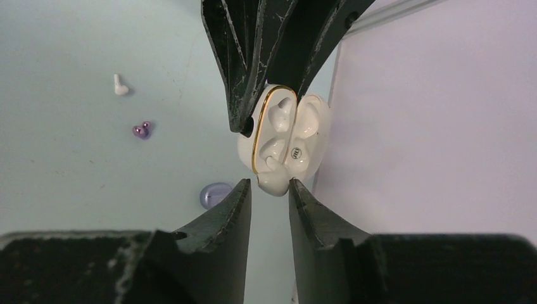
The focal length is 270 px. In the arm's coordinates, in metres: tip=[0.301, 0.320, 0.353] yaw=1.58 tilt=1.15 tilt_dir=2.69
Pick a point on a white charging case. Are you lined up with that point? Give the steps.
White charging case: at (282, 150)
Going straight down, the gripper lands at: (264, 184)
Gap right in the image ≈ 0.010 m
Gap up in the image ≈ 0.019 m
Image right, in the arm's axes = (cos(yaw), sin(yaw)) = (cos(1.58), sin(1.58)) = (-0.009, 1.000)
Image up, in the arm's axes = (-sin(yaw), cos(yaw)) = (-1.000, -0.009)
Move = gap right * image right + gap up * image up = 0.010 * (-0.009, 1.000) + 0.019 * (-1.000, -0.009) = (-0.019, 0.010) m
Target = tip + move = (0.301, 0.320) + (-0.019, 0.010) = (0.282, 0.330) m
Length of the move = sqrt((-0.019)^2 + 0.010^2) = 0.021 m
Lined up (within 0.02 m)? 0.021 >= 0.02, so no
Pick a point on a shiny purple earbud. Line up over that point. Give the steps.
Shiny purple earbud: at (140, 130)
Going straight down, the gripper lands at: (264, 184)
Gap right in the image ≈ 0.041 m, after correcting for the viewing angle (in raw pixels, the point is left of the landing spot)
Gap up in the image ≈ 0.069 m
Image right, in the arm's axes = (cos(yaw), sin(yaw)) = (cos(1.58), sin(1.58)) = (-0.009, 1.000)
Image up, in the arm's axes = (-sin(yaw), cos(yaw)) = (-1.000, -0.009)
Move = gap right * image right + gap up * image up = 0.041 * (-0.009, 1.000) + 0.069 * (-1.000, -0.009) = (-0.069, 0.040) m
Target = tip + move = (0.301, 0.320) + (-0.069, 0.040) = (0.232, 0.360) m
Length of the move = sqrt((-0.069)^2 + 0.040^2) = 0.080 m
Already lined up (within 0.02 m)? 0.080 >= 0.02, so no
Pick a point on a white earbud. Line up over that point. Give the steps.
White earbud: at (120, 88)
Going straight down, the gripper lands at: (264, 184)
Gap right in the image ≈ 0.011 m, after correcting for the viewing angle (in raw pixels, the point is left of the landing spot)
Gap up in the image ≈ 0.127 m
Image right, in the arm's axes = (cos(yaw), sin(yaw)) = (cos(1.58), sin(1.58)) = (-0.009, 1.000)
Image up, in the arm's axes = (-sin(yaw), cos(yaw)) = (-1.000, -0.009)
Move = gap right * image right + gap up * image up = 0.011 * (-0.009, 1.000) + 0.127 * (-1.000, -0.009) = (-0.127, 0.010) m
Target = tip + move = (0.301, 0.320) + (-0.127, 0.010) = (0.174, 0.330) m
Length of the move = sqrt((-0.127)^2 + 0.010^2) = 0.127 m
Already lined up (within 0.02 m)? 0.127 >= 0.02, so no
